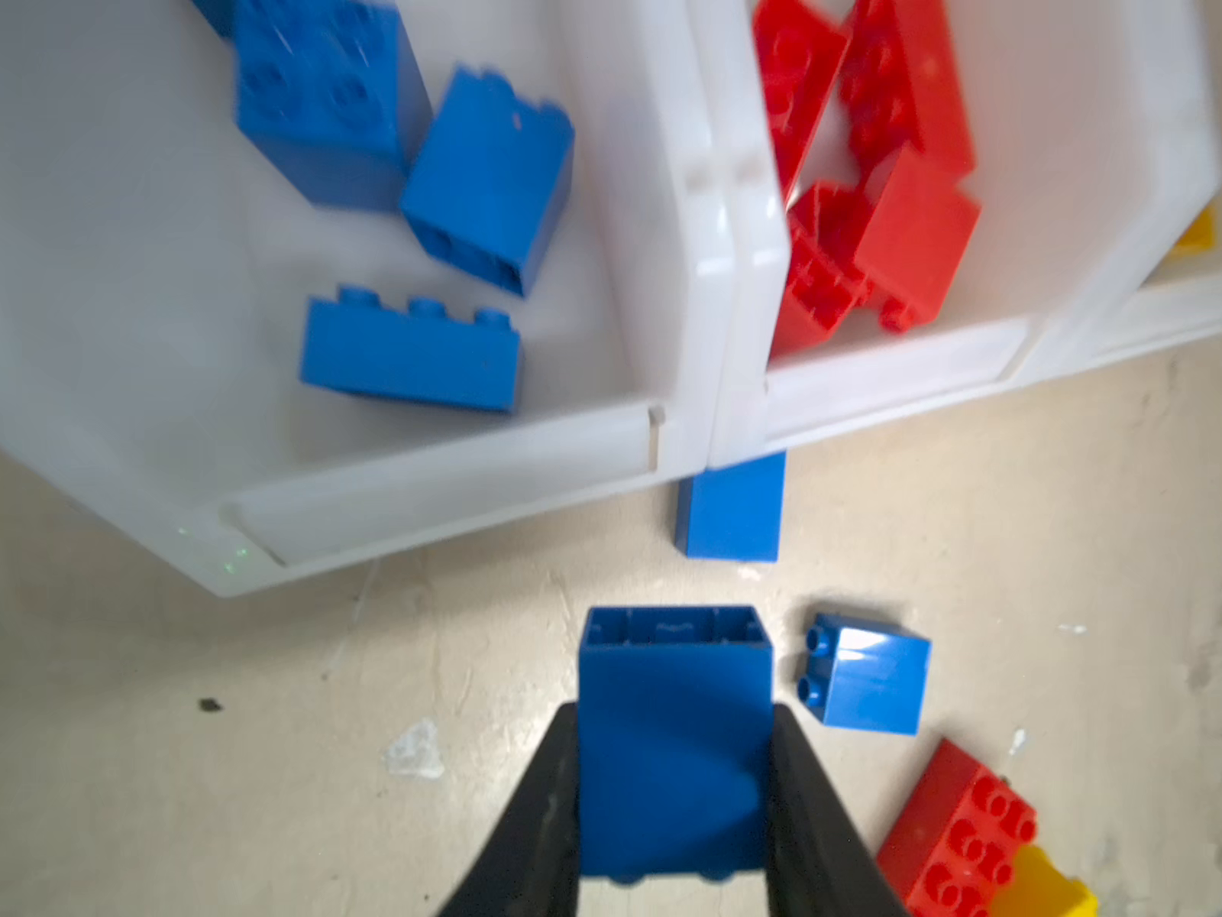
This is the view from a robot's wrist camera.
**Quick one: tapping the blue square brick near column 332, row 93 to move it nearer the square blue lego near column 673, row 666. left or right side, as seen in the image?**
Left.

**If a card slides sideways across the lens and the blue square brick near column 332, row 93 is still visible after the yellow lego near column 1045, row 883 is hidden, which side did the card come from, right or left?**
Right.

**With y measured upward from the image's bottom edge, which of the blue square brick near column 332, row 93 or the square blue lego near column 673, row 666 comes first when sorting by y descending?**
The blue square brick.

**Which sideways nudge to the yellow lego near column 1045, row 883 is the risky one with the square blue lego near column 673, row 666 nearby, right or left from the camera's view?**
Left.

